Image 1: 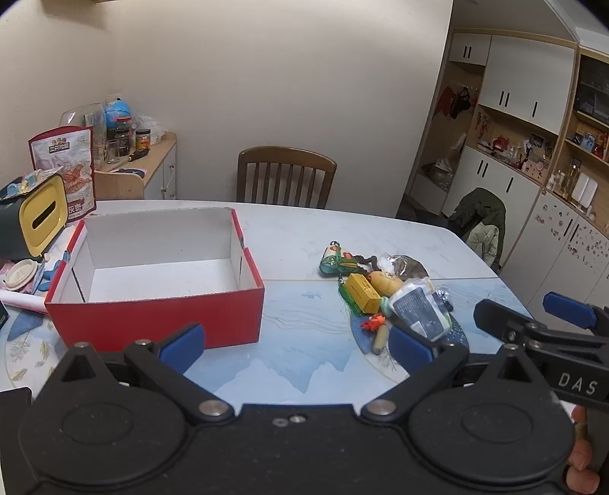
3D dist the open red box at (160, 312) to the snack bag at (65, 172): 492 millimeters
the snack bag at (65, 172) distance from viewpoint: 463 millimeters
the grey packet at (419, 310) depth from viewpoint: 440 millimeters
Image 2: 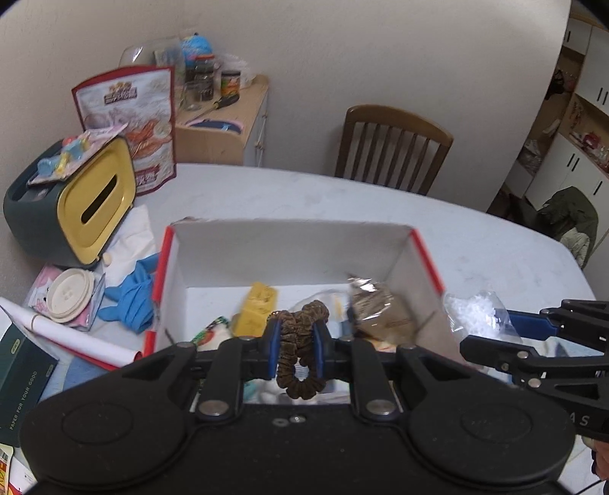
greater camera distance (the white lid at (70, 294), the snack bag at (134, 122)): the snack bag
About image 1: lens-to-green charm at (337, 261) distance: 536 millimeters
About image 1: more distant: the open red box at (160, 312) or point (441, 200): point (441, 200)
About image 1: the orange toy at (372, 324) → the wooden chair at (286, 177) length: 1014 millimeters
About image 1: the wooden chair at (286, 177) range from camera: 1303 millimeters
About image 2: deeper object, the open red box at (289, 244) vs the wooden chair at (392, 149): the wooden chair
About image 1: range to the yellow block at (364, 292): 477 millimeters
